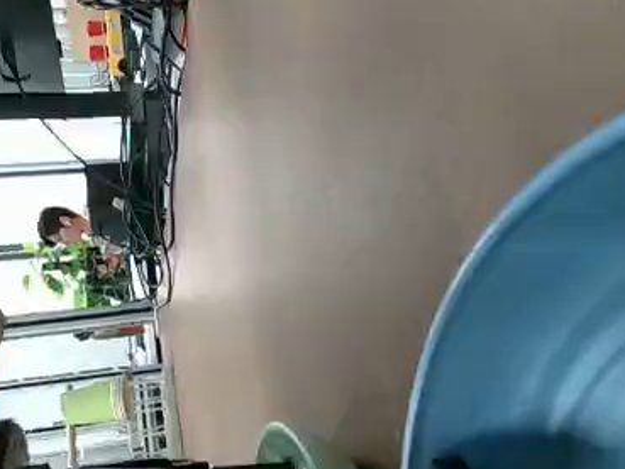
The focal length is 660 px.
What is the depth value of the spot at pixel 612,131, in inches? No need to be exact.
It's 4 in away.

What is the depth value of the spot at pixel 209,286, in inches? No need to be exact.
It's 24 in away.

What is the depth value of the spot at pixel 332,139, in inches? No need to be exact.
It's 10 in away.

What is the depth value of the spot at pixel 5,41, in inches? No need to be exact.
It's 36 in away.

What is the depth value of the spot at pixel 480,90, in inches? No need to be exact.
It's 6 in away.

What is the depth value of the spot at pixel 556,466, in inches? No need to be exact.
It's 5 in away.

